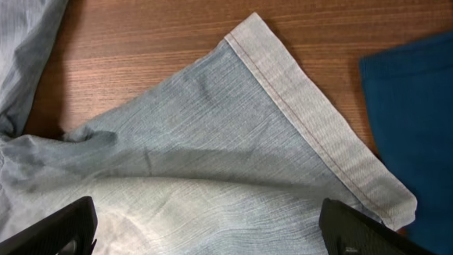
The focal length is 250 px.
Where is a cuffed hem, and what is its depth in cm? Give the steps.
Position in the image: (322, 127)
Opposite edges: (237, 26), (407, 224)
Size in pixels = √((407 - 237)² + (224 - 26)²) = 261 px
Physical size ≈ 20.8 cm
Distance = focal length · physical size / size in pixels = 250 · 20.8 / 261 = 19.9 cm
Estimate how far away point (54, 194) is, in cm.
26.9
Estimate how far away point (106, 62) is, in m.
0.263
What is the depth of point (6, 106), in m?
0.278
